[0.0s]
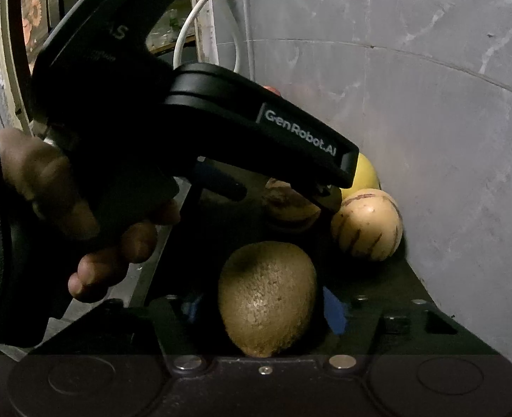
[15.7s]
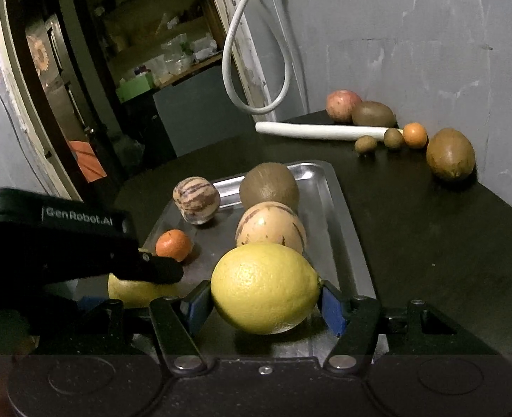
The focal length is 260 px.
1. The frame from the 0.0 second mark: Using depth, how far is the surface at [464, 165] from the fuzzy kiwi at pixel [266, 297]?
132 millimetres
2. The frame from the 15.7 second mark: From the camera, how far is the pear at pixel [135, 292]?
155 millimetres
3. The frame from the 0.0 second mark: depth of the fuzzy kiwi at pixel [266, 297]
121 millimetres
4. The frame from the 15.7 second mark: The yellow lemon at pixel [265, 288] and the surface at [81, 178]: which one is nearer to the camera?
The yellow lemon at pixel [265, 288]
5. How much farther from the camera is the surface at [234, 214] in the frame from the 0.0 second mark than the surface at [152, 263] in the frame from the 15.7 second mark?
93 millimetres
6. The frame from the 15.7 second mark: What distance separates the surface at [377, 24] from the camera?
270 millimetres
